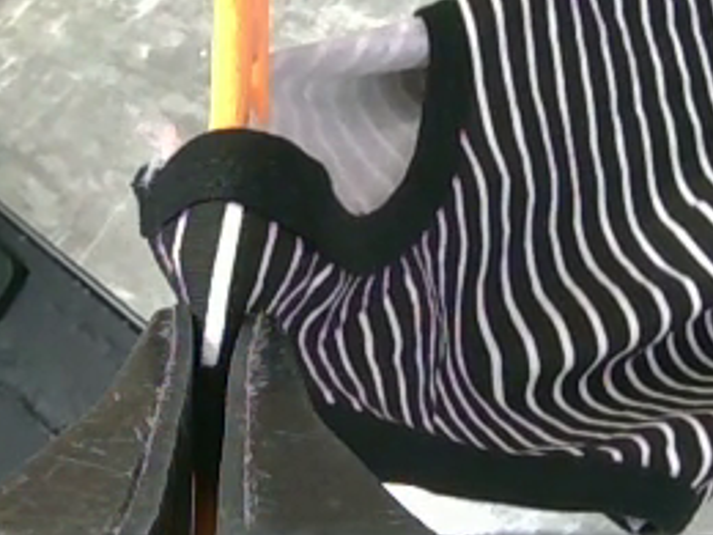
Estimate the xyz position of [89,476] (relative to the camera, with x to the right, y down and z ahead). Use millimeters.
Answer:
(-22, 17, 88)

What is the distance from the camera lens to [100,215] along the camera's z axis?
508 mm

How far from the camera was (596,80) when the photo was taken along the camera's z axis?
1.178 ft

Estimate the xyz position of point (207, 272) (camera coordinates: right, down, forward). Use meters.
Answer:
(-0.020, 0.001, 0.142)

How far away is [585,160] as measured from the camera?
352 millimetres

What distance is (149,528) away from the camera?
0.254ft

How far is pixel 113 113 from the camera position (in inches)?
20.36

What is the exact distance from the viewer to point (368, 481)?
90 mm

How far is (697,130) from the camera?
357 mm

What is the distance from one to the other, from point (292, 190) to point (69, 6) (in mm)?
432

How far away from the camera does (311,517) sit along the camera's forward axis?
0.268 ft
